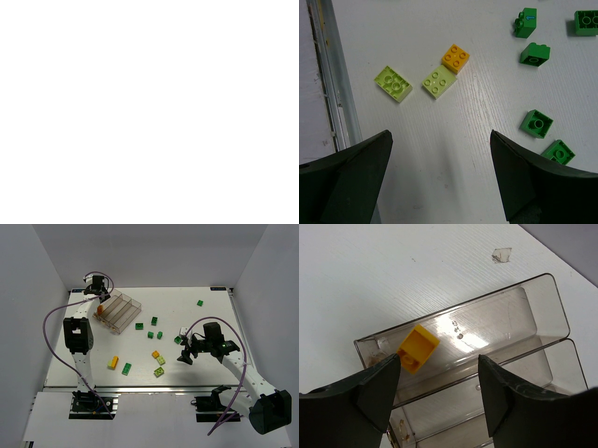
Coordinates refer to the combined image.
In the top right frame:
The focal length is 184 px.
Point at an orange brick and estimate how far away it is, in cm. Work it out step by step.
Location: (456, 58)
Endpoints: (448, 68), (462, 49)
Size in the image = sqrt((462 - 448)^2 + (68 - 49)^2) = 24 px
Physical size ≈ 3.5 cm
Depth = focal length * physical size / size in the image = 184 * 3.5 / 24 = 26.8 cm
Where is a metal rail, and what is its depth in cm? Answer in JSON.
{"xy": [331, 79], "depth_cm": 30.8}
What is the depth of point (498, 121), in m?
0.288
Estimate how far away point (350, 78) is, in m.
0.293
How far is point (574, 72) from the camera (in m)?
0.298
